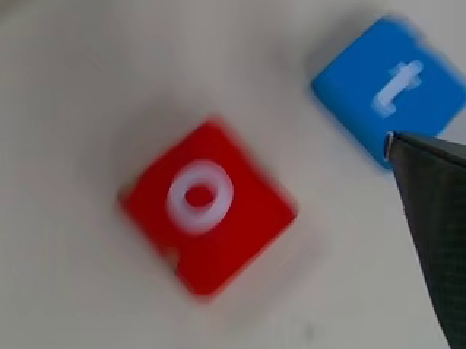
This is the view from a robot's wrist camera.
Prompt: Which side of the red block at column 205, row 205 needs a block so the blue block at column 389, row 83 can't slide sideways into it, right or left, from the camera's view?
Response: right

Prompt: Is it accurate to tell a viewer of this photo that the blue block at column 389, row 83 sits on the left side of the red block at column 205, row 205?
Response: no

